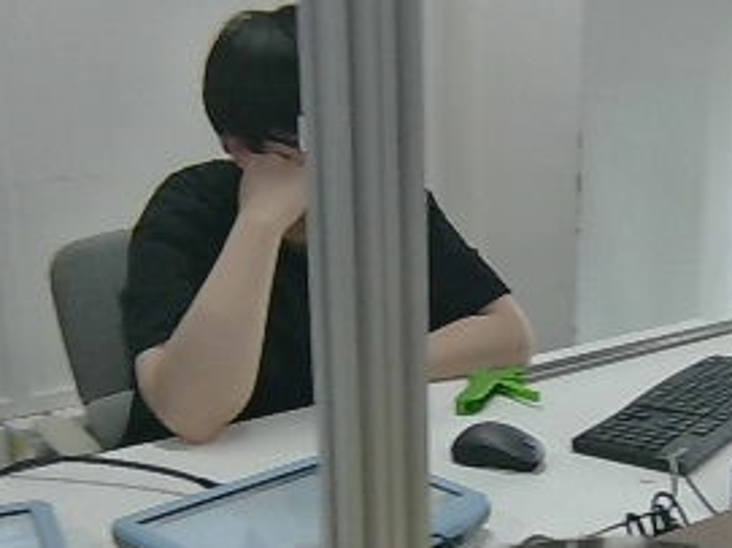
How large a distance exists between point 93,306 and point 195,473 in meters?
0.61

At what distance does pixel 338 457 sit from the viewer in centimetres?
69.9

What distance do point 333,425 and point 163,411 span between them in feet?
2.54

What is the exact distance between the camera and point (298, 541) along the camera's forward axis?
111.3 centimetres

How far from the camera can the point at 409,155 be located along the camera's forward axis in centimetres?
69.2

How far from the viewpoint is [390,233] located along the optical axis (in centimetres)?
69.1

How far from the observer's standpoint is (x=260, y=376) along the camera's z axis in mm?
1583

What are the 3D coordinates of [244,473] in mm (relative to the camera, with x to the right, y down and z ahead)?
(-128, 211, 1335)

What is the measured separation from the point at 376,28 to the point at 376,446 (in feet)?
0.74

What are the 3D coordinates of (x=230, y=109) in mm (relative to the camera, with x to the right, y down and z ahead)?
(-155, -189, 1525)

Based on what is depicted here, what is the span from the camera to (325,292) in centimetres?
68.2

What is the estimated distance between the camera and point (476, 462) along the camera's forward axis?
4.450ft

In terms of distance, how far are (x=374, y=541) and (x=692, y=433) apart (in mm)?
781

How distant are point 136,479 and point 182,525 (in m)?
0.19

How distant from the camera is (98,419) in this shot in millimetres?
1830

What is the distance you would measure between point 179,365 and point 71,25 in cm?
137.2

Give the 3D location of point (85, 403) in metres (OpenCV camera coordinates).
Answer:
(-0.412, 0.194, 1.906)

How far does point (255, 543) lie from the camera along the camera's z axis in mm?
1107
